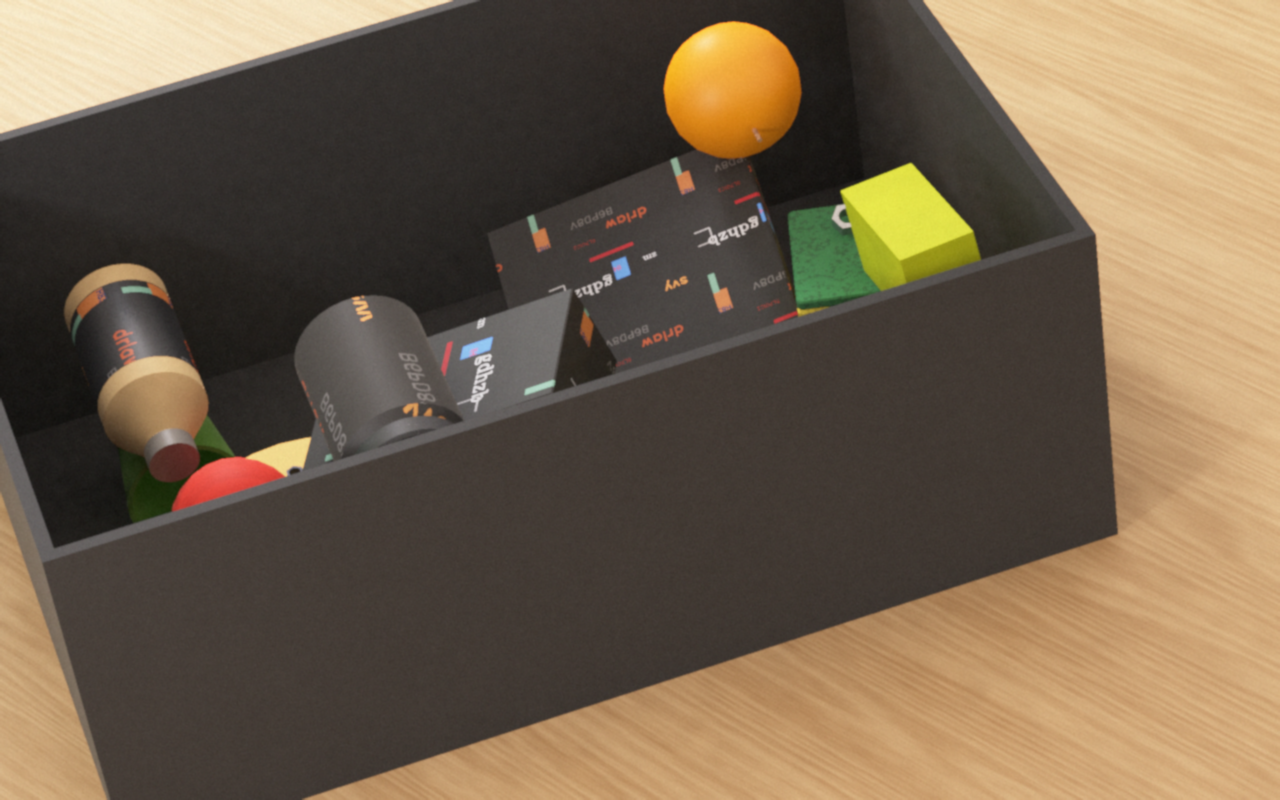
what is distance of the bottle at [138, 367] to the camera
(Unit: feet) 8.2
Can you estimate how far the block at [906, 228] is from the jar at [372, 376], in feet? 1.0
Quick one: depth of the block at [906, 228], in feet? 7.9
What is the depth value of pixel [255, 419], in feet? 8.7
